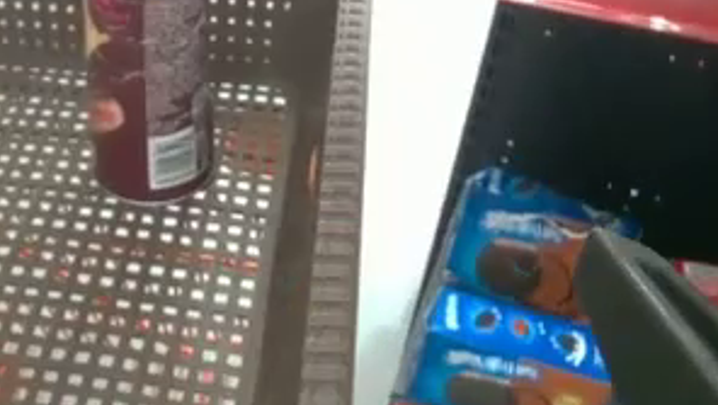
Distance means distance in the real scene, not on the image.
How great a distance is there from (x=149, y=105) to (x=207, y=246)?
8.1cm

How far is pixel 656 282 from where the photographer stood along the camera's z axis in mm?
122

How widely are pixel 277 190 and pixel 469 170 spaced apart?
32.7cm

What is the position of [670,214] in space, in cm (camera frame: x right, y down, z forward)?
(22.9, 1.2, 65.3)

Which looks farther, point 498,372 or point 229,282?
point 498,372

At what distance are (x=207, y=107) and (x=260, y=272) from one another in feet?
0.270

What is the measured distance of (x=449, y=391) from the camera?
584 mm

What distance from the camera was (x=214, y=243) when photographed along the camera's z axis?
0.393 meters

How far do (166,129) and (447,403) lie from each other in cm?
33.5

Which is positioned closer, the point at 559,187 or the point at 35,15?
the point at 35,15

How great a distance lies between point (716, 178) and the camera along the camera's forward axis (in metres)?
0.614

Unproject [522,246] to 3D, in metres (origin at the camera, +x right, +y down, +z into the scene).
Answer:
(0.125, 0.036, 0.659)

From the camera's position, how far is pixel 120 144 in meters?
0.357

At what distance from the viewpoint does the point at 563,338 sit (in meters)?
0.566

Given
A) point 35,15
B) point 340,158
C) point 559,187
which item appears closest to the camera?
point 340,158

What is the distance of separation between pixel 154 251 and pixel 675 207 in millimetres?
424

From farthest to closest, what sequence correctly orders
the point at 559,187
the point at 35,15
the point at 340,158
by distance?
1. the point at 559,187
2. the point at 35,15
3. the point at 340,158

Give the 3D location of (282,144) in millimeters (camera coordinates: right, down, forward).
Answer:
(-42, -32, 441)

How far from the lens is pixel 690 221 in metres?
0.652

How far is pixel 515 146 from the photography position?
2.203ft

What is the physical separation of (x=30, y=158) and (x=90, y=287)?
9.7cm

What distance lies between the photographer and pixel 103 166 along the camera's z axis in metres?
0.369

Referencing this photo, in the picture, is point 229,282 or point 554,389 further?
point 554,389
